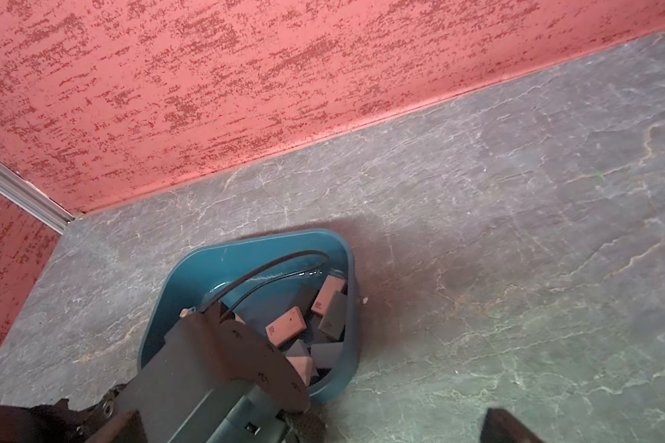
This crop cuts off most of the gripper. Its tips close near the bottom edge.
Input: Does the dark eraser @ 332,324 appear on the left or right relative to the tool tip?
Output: The dark eraser @ 332,324? right.
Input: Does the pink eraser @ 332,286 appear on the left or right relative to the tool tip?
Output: The pink eraser @ 332,286? right.
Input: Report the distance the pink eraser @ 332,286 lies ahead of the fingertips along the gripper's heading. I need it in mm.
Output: Approximately 268mm.
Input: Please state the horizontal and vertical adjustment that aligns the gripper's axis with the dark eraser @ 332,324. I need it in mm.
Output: It's 21mm to the right and 153mm down in the gripper's frame.
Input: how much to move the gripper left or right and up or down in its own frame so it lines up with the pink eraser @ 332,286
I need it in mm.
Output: To line the gripper up with the pink eraser @ 332,286 in its own frame, it should move 22mm to the right and 136mm down.
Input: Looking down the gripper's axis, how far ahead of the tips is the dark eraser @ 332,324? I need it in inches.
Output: Estimated 8.9in.
